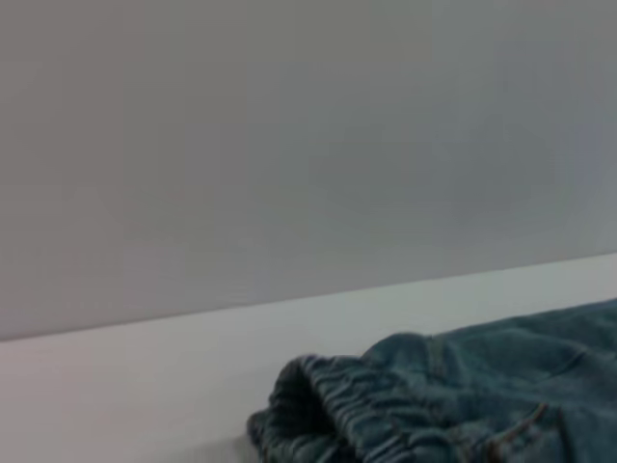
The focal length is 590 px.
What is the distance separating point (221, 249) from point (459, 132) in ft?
0.630

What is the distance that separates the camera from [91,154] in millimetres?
303

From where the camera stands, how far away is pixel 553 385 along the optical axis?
381 millimetres

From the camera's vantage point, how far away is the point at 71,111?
28.9 cm

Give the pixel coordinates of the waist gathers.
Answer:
(357, 415)

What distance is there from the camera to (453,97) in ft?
1.336

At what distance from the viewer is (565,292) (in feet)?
1.692

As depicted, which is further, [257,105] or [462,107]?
[462,107]

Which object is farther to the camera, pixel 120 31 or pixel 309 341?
pixel 309 341

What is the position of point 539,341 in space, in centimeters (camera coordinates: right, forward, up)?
(17.1, 42.8, -7.8)

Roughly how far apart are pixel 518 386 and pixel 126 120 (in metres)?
0.281

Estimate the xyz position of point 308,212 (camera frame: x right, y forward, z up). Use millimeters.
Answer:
(5, 393, 15)

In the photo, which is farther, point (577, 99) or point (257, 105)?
point (577, 99)

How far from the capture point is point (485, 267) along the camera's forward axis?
0.518m

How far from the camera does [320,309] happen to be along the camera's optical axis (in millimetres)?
424

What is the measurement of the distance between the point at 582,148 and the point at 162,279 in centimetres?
37.3

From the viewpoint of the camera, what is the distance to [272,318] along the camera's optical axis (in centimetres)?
40.4

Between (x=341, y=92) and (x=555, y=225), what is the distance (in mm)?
286
